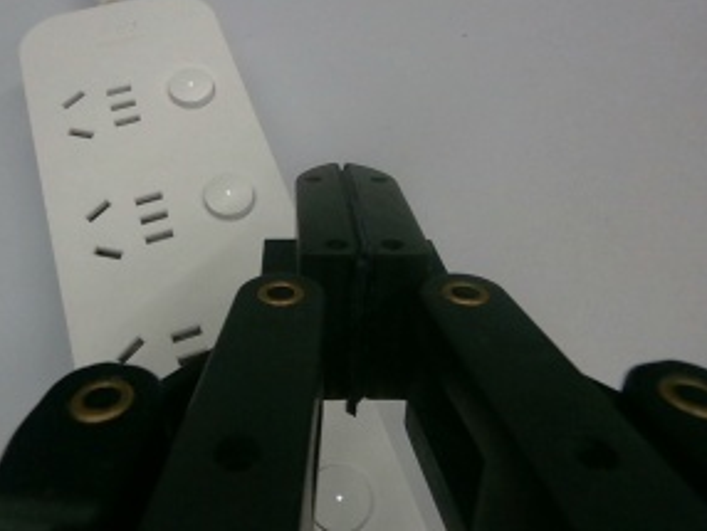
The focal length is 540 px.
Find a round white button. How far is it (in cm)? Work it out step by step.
Pixel: (231, 191)
Opposite edges: (203, 197), (253, 197)
Size in the image = 253 - 203 = 50 px
True size ~ 1.4 cm
Distance = focal length * true size / size in the image = 540 * 1.4 / 50 = 15.1 cm
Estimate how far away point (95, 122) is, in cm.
16.4
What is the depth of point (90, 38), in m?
0.179
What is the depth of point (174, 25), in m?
0.183
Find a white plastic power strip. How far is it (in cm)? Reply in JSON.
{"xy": [164, 191], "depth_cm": 15.5}
